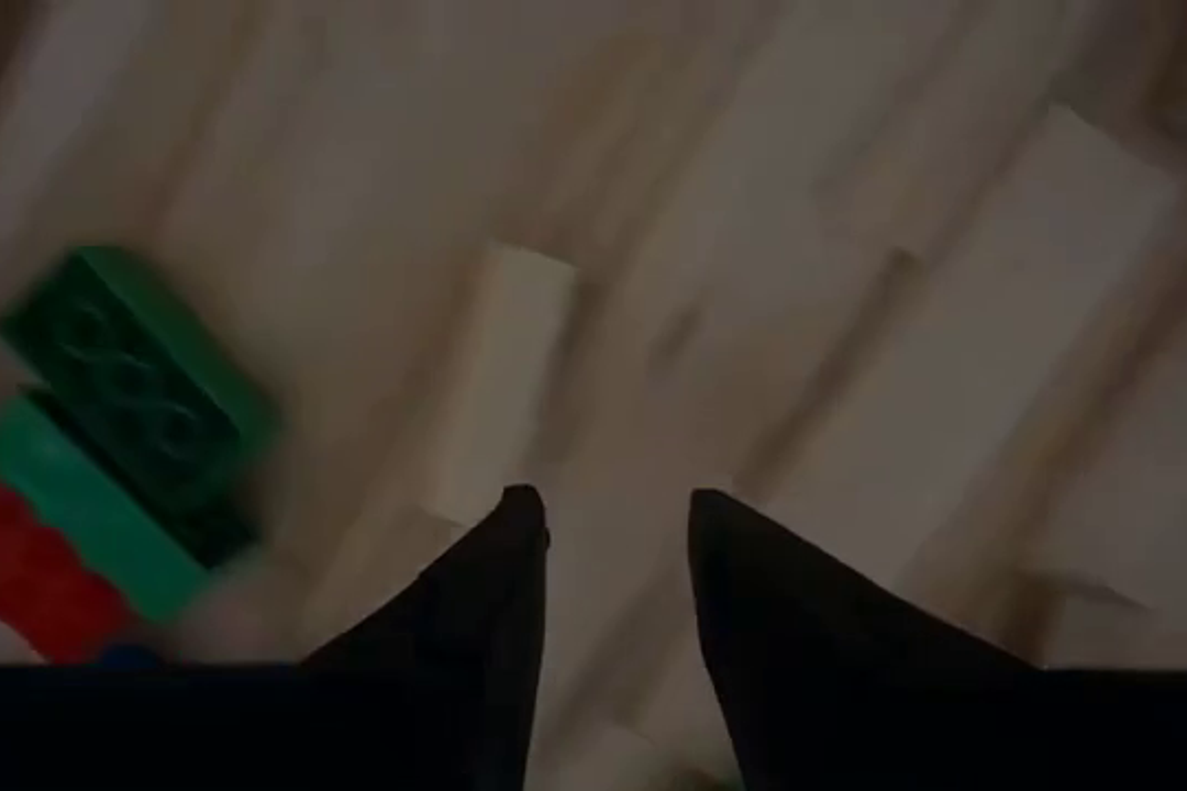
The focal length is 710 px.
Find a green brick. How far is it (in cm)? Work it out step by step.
Position in the image: (176, 418)
Endpoints: (48, 274), (232, 478)
Size in pixels = √((232 − 48)² + (478 − 274)²) = 275 px
Physical size ≈ 6.7 cm
Distance = focal length × physical size ÷ size in pixels = 710 × 6.7 ÷ 275 = 17.3 cm
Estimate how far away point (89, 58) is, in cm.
18.8
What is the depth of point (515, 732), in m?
0.08
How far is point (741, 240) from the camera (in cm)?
18.9
